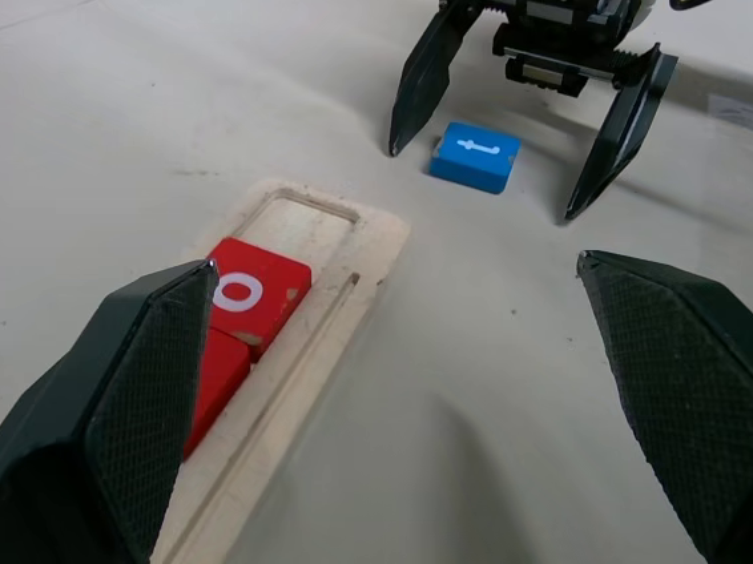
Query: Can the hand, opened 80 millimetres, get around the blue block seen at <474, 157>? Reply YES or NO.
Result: YES
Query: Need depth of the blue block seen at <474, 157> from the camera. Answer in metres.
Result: 0.212 metres
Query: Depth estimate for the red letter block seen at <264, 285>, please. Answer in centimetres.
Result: 15.6 centimetres
